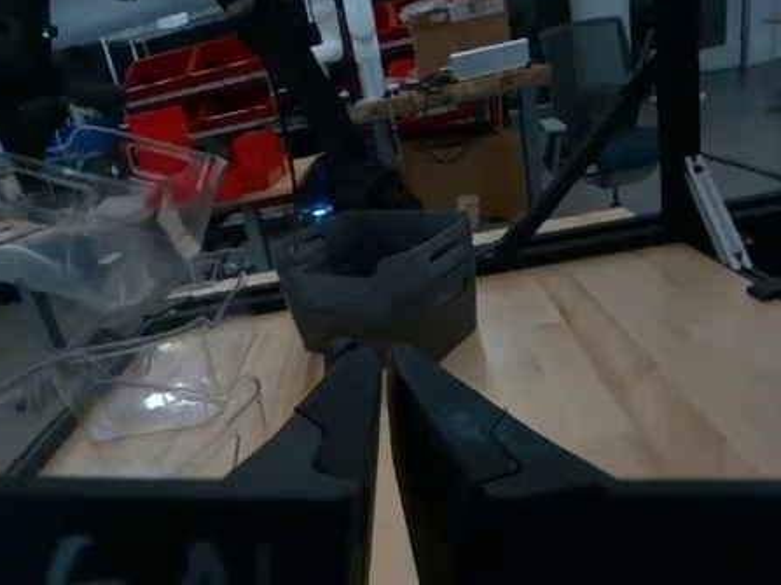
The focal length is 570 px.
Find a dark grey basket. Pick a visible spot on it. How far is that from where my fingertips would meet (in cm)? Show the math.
Where the fingertips would meet: pixel (391, 374), depth: about 11.0 cm
Dark grey basket: pixel (348, 302), depth: about 56.1 cm
Ahead = object depth - fingertip depth = 56.1 - 11.0 = 45.1 cm
Right of the fingertips: about -0.1 cm
Down from the fingertips: about 0.8 cm
Distance = sqrt(ahead^2 + right^2 + down^2) = sqrt(45.1^2 + (-0.1)^2 + 0.8^2) = 45.1 cm
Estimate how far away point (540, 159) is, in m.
2.49
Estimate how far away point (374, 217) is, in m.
0.69
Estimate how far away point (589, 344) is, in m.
0.55
